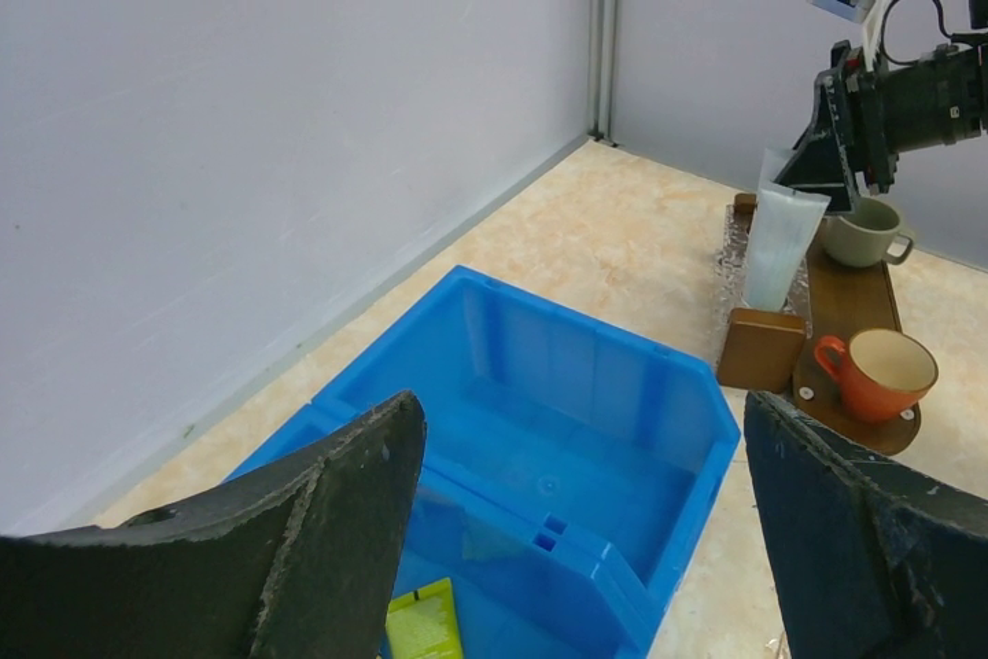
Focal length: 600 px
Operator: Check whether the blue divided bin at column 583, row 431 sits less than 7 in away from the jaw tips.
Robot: No.
